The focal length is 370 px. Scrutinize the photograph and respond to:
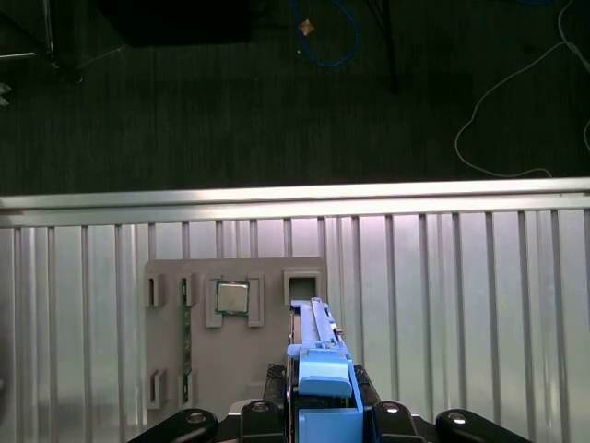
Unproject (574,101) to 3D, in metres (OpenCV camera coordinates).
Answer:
(0.991, -0.437, 1.277)

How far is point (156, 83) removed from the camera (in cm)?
123.8

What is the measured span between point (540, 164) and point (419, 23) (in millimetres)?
652

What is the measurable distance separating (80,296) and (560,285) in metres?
0.567

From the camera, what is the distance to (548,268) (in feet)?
1.412

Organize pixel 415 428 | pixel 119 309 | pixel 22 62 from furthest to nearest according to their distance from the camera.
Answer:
pixel 22 62, pixel 119 309, pixel 415 428

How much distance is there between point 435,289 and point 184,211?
0.307 meters

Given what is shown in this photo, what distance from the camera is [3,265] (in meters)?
0.420

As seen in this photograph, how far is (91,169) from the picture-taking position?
122.5cm

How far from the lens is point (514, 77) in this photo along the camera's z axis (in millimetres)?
1273

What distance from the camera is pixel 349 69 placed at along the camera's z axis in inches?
49.31

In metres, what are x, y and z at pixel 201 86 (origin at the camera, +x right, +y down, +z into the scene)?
(-0.320, -0.475, 1.241)

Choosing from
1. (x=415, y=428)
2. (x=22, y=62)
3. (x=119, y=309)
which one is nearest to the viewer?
(x=415, y=428)

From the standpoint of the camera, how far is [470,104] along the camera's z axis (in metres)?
1.263

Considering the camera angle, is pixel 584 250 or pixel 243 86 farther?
pixel 243 86

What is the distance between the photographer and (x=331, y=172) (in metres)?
1.243

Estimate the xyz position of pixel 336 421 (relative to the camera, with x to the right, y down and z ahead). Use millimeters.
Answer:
(13, 61, 113)

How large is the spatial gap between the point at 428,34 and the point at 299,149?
0.613 meters

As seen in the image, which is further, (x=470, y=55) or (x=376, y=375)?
(x=470, y=55)

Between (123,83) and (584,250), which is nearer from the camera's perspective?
(584,250)

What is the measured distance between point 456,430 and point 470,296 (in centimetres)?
36.8

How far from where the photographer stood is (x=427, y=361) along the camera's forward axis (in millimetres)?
425

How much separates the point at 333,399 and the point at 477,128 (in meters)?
1.359
